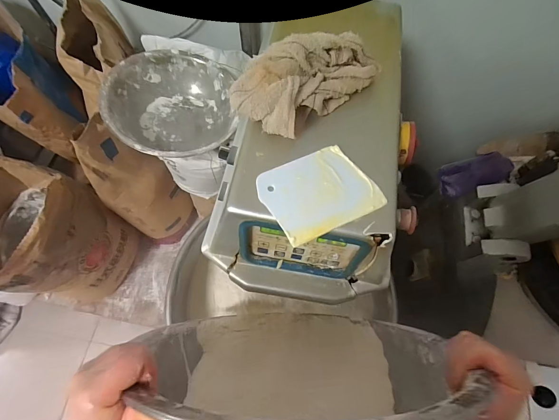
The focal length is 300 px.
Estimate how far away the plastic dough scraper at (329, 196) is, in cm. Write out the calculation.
Edges: (271, 215), (363, 172)
True span ≈ 12.4 cm
Span in the image = √((363 - 271)² + (215 - 172)²) = 102 px
Distance = focal length × true span / span in the image = 300 × 12.4 / 102 = 36.5 cm
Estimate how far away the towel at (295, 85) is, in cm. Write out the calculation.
Edges: (239, 115), (356, 34)
True span ≈ 19.2 cm
Span in the image = √((356 - 239)² + (115 - 34)²) = 142 px
Distance = focal length × true span / span in the image = 300 × 19.2 / 142 = 40.6 cm
